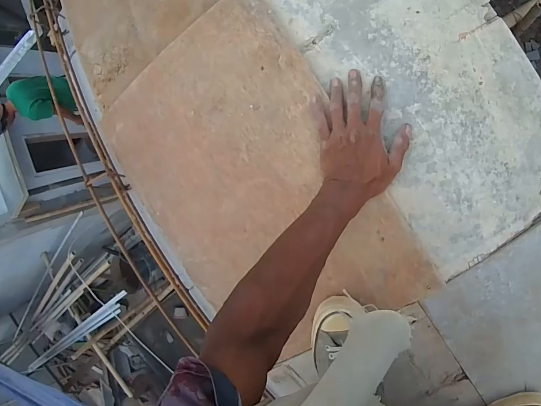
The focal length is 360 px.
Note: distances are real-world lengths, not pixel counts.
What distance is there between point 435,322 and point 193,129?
48.3cm

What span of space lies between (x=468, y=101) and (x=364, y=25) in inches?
7.06

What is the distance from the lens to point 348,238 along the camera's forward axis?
51.4 cm

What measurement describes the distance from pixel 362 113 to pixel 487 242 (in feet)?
0.864

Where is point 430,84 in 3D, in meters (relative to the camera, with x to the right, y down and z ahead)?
(0.211, -0.160, 0.429)

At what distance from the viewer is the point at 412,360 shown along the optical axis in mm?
527

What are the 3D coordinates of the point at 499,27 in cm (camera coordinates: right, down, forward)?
(31.0, -24.6, 38.0)

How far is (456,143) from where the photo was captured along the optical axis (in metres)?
0.435

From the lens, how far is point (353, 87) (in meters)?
0.444

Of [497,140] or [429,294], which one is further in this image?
[429,294]

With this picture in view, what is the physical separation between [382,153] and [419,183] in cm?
7.9

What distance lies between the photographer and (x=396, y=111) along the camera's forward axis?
45.3 cm

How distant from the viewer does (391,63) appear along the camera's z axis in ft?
1.444

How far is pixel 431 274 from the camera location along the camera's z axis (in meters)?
0.483

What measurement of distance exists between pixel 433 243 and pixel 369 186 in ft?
0.452

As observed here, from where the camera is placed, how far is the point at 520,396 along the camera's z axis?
1.492ft

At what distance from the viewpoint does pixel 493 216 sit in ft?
1.444

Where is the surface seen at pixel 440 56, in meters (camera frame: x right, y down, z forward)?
(0.224, -0.198, 0.415)

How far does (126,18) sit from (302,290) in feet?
1.810
